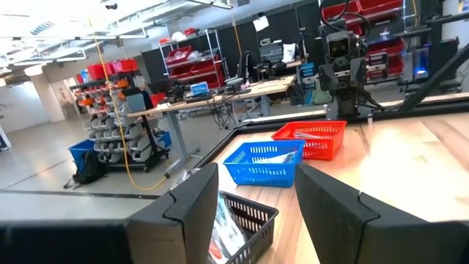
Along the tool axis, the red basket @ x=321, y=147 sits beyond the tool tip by 37 cm.
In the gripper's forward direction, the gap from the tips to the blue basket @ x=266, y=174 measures 31 cm.
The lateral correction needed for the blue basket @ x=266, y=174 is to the right.
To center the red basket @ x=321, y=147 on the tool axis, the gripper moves 17 cm to the right and 14 cm down.
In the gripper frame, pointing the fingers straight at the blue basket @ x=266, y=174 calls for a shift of 5 cm to the right and 18 cm down.
